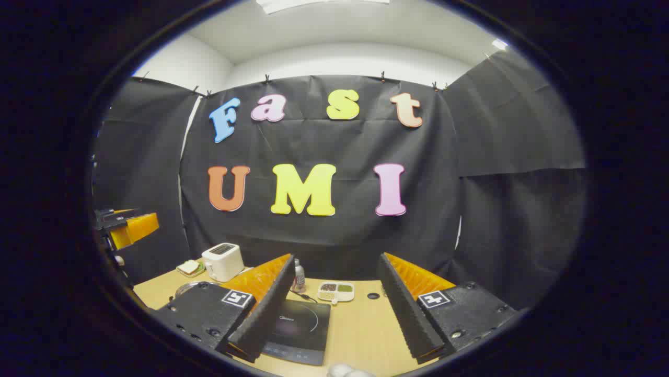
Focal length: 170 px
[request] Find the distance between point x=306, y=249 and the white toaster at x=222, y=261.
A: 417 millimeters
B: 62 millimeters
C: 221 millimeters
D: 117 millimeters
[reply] A
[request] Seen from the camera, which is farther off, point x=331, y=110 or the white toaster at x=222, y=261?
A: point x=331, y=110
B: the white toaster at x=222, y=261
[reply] A
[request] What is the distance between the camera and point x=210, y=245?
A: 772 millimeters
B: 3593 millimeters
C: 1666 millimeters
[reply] A
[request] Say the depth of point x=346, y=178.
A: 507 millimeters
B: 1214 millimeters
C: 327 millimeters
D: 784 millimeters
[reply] D
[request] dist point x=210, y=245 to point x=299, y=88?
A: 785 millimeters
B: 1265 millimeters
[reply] B
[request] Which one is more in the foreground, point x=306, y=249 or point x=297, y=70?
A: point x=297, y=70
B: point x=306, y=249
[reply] B
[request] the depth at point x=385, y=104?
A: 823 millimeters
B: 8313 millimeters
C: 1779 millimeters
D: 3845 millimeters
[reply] A
